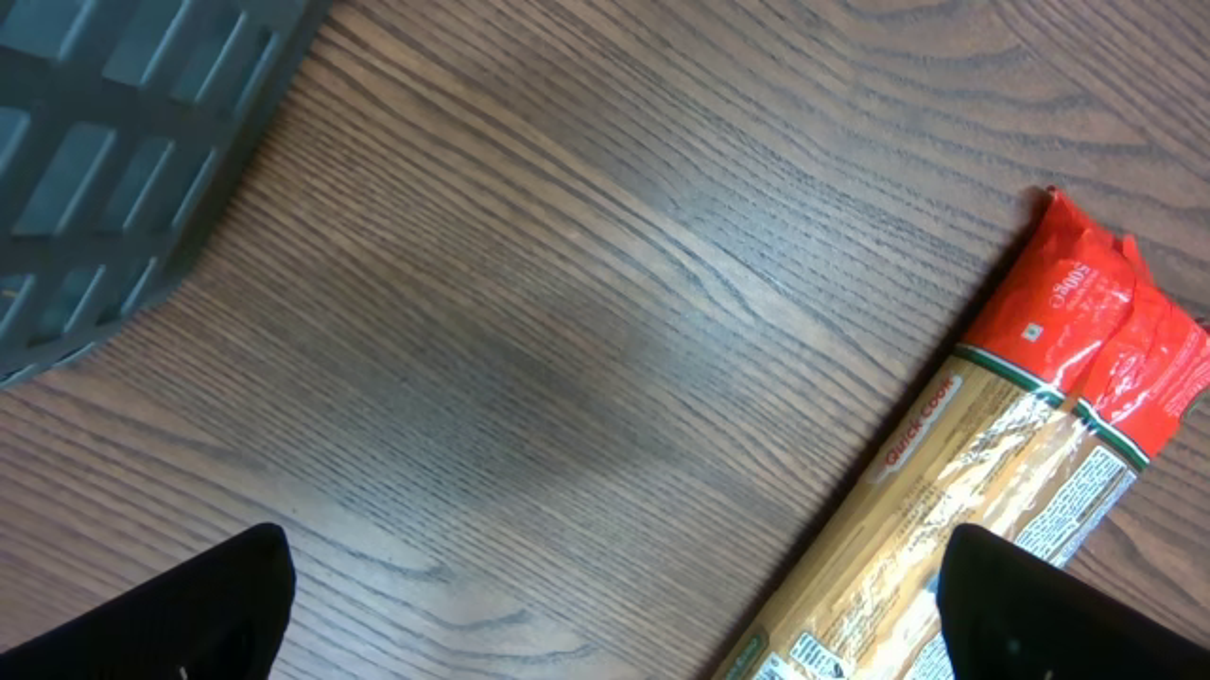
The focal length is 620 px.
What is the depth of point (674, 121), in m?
0.223
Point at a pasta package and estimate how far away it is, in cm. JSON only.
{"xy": [1031, 433], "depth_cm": 21.9}
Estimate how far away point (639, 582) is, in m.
0.248
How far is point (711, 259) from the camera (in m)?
0.231
